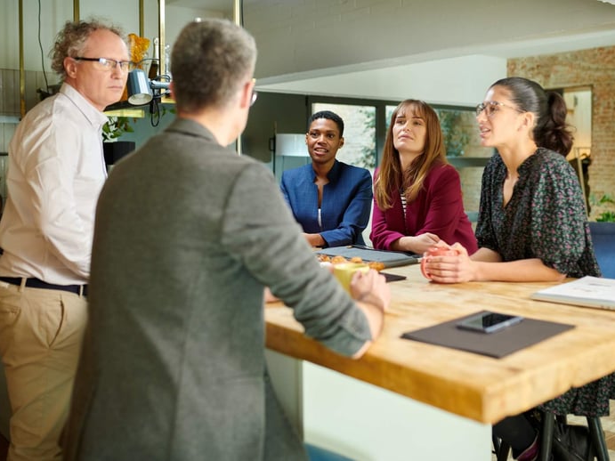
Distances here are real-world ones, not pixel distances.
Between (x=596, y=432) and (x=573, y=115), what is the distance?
8404 mm

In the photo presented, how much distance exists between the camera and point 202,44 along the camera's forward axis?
128cm

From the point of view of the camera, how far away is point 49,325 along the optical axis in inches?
91.4

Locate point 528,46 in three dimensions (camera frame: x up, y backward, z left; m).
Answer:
(2.30, -8.71, -2.76)

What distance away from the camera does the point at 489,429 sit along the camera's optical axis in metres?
1.99

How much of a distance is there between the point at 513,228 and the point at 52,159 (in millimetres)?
1484

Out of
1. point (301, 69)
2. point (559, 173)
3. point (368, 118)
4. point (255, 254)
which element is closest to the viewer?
point (255, 254)

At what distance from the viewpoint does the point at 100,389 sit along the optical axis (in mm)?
1315

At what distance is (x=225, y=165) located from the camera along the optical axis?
1238 millimetres

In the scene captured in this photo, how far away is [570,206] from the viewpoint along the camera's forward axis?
7.00 ft

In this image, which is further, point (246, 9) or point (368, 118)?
point (368, 118)

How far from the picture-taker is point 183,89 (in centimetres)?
131

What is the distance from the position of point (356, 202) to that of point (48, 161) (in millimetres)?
1679

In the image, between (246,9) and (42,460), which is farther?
(246,9)

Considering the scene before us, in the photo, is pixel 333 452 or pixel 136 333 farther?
pixel 333 452

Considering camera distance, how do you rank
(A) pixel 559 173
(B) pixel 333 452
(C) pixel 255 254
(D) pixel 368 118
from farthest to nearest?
(D) pixel 368 118 > (A) pixel 559 173 > (B) pixel 333 452 > (C) pixel 255 254

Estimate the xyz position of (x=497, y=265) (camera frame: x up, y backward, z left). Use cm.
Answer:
(-11, -215, -58)

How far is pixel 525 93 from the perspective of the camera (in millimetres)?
2323

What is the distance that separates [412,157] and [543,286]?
1179mm

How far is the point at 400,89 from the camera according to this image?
27.8 ft

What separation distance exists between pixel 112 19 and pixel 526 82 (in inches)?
168

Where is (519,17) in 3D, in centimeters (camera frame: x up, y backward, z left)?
(132, -431, -131)

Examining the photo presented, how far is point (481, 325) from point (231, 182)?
2.20ft
